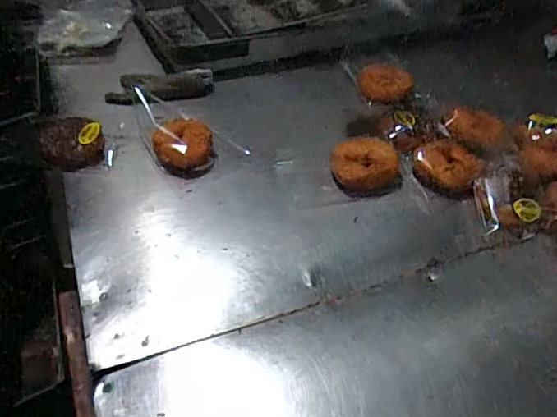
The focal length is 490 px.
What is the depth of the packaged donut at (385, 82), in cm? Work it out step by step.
Endpoints: (356, 82), (413, 82)
True size ≈ 10.7 cm
Size in pixels = 413 − 356 = 57 px
Distance = focal length × true size / size in pixels = 490 × 10.7 / 57 = 92.0 cm
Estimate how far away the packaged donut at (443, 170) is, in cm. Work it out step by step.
Endpoints: (412, 166), (483, 166)
True size ≈ 10.5 cm
Size in pixels = 483 − 412 = 71 px
Distance = focal length × true size / size in pixels = 490 × 10.5 / 71 = 72.5 cm
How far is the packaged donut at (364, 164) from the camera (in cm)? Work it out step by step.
Endpoints: (329, 164), (399, 164)
True size ≈ 10.5 cm
Size in pixels = 399 − 329 = 70 px
Distance = focal length × true size / size in pixels = 490 × 10.5 / 70 = 73.5 cm
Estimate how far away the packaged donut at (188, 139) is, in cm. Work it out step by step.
Endpoints: (151, 146), (213, 146)
True size ≈ 9.4 cm
Size in pixels = 213 − 151 = 62 px
Distance = focal length × true size / size in pixels = 490 × 9.4 / 62 = 74.3 cm
